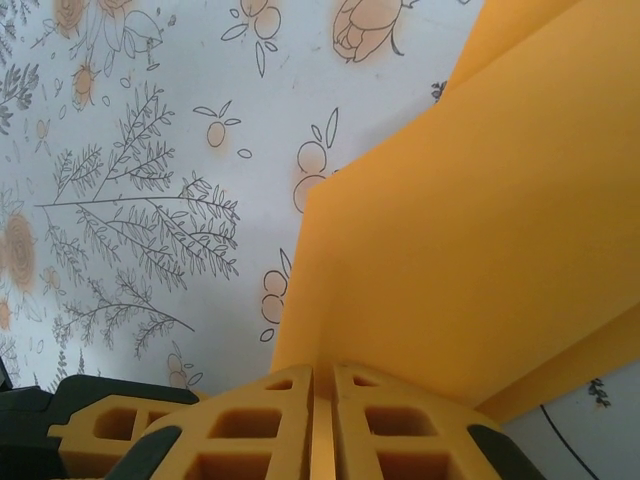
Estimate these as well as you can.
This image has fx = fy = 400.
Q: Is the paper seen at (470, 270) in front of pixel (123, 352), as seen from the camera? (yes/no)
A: yes
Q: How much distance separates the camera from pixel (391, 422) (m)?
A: Roughly 0.073 m from the viewpoint.
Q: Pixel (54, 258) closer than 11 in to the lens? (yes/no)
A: yes
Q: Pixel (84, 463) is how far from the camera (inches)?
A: Looks like 3.8 in.
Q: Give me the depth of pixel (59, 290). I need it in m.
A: Approximately 0.204 m.
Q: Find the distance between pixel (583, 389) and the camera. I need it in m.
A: 0.075 m from the camera.
